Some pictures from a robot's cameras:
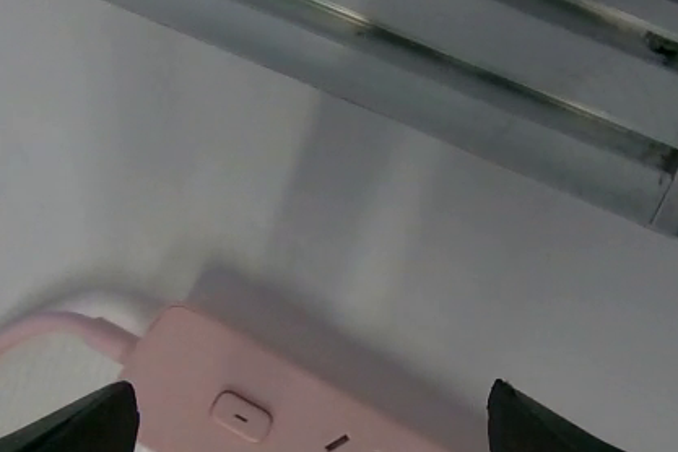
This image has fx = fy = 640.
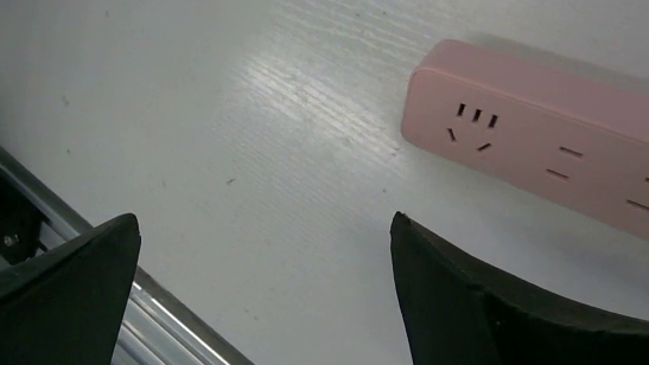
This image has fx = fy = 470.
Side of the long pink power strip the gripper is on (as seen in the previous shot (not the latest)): right
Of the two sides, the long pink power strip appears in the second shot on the right.
